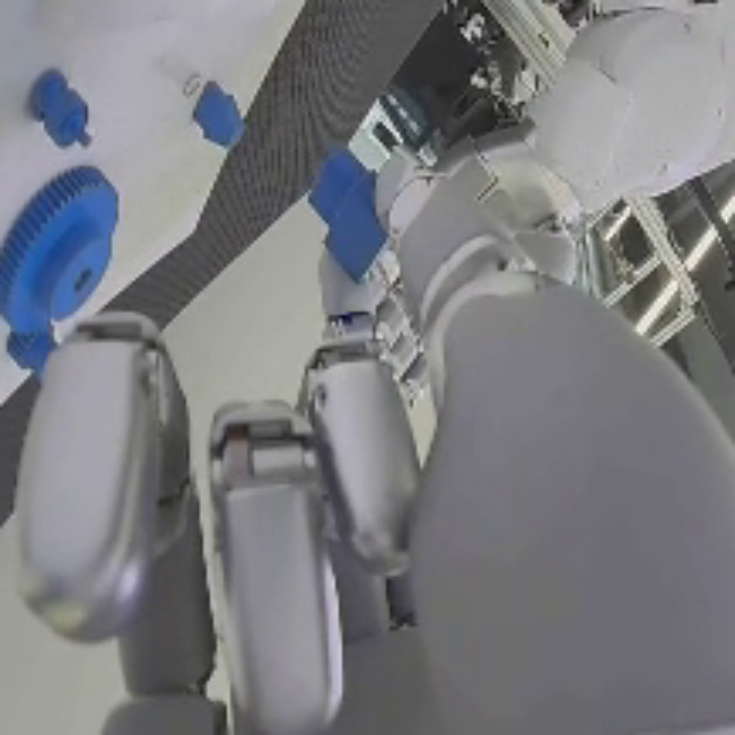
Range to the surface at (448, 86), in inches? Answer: I'd say 59.5 in.
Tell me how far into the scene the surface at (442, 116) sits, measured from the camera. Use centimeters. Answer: I'd estimate 153.4 cm.
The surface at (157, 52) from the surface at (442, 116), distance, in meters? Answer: Approximately 1.552 m.
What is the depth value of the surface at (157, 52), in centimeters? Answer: That's 15.5 cm.
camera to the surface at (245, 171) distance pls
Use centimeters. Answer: It's roughly 35.4 cm from the lens.
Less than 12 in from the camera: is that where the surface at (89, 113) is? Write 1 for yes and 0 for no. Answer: 1
